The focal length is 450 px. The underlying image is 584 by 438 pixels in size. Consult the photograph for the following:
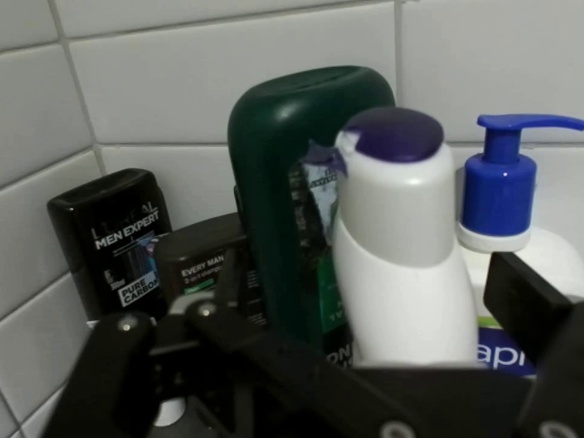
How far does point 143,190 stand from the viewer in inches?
11.58

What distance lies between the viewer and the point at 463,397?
88mm

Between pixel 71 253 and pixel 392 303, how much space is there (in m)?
0.23

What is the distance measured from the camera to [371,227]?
0.12 metres

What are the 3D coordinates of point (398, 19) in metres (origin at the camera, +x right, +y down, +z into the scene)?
(0.053, -0.100, 0.224)

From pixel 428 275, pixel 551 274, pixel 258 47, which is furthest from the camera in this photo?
pixel 258 47

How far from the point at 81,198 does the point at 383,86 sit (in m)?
0.19

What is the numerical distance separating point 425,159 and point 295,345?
5.7 centimetres

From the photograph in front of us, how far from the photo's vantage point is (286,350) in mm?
92

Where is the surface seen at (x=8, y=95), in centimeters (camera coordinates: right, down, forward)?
(-17.0, -7.4, 26.5)

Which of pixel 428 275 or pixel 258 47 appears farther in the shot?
pixel 258 47

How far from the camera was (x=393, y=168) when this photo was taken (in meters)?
0.11

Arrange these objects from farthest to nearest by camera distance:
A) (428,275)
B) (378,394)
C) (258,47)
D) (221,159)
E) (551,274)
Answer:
(221,159)
(258,47)
(551,274)
(428,275)
(378,394)

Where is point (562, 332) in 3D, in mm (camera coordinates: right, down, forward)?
(60, 25, 99)

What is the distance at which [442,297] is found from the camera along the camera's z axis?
11.6 centimetres

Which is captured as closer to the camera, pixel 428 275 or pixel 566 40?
pixel 428 275

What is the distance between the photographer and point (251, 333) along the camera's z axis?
0.10 meters

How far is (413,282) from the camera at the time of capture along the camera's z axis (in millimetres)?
116

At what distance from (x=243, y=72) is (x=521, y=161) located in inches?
6.22

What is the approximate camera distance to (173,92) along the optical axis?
0.939 feet

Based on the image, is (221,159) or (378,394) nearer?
(378,394)

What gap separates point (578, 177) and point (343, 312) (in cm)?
13.6

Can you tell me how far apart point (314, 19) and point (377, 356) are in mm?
184
